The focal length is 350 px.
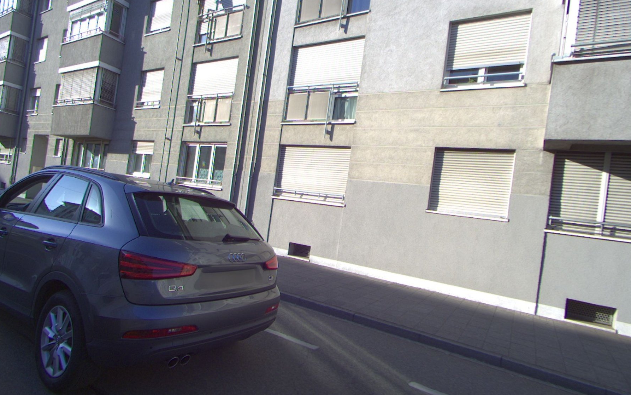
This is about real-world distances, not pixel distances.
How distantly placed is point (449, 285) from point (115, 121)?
14.3 meters

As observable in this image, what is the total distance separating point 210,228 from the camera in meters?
3.09

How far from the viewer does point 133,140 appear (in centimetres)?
1409

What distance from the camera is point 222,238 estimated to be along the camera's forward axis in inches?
116

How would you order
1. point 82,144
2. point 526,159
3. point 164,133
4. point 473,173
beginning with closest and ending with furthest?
1. point 526,159
2. point 473,173
3. point 164,133
4. point 82,144

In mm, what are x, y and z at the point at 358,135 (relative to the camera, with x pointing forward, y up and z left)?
(8664, 1471, -1062)

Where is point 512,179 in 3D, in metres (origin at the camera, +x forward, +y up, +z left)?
(6.88, 0.33, -3.91)

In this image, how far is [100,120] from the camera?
1442 centimetres

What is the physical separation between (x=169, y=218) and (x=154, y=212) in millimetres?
133

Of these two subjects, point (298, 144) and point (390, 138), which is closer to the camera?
point (390, 138)

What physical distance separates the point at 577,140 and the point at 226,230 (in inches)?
226

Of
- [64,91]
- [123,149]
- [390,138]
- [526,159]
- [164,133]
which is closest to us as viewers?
[526,159]

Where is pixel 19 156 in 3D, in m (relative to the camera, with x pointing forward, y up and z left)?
(19.87, 2.17, 16.63)

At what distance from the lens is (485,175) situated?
717cm

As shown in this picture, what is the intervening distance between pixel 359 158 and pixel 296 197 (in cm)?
214

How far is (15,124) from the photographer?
20.4 m

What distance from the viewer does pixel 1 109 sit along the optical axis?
19944 mm

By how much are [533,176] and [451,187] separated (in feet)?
4.96

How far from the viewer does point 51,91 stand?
725 inches

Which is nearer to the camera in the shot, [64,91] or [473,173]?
[473,173]

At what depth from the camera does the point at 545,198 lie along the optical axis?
6475mm

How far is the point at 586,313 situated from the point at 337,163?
5.94m

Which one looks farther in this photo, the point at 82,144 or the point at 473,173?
the point at 82,144
